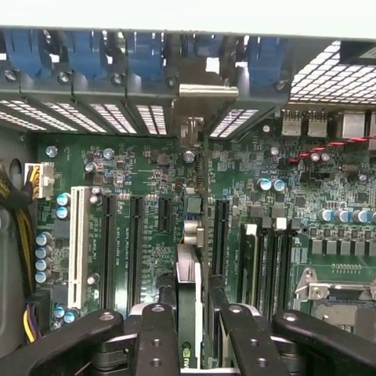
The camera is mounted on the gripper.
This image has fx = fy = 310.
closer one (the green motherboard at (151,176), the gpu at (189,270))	the gpu
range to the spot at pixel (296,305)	23.1 cm
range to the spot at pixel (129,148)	22.4 cm
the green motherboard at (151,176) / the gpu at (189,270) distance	9.9 cm
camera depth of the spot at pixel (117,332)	9.6 cm
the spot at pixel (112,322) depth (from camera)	9.6 cm
